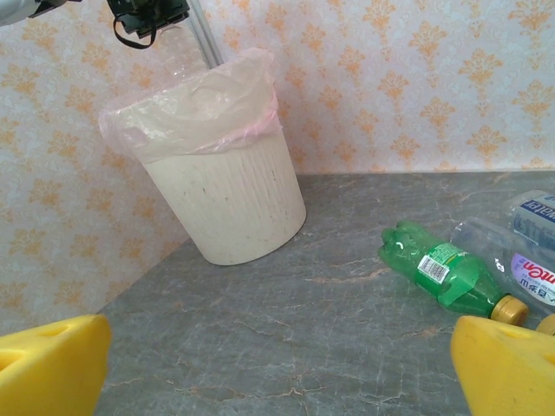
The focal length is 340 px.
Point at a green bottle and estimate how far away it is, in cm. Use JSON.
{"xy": [453, 275], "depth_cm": 33.2}
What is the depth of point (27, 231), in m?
0.597
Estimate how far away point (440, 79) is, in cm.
57.0
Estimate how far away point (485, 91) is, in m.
0.539
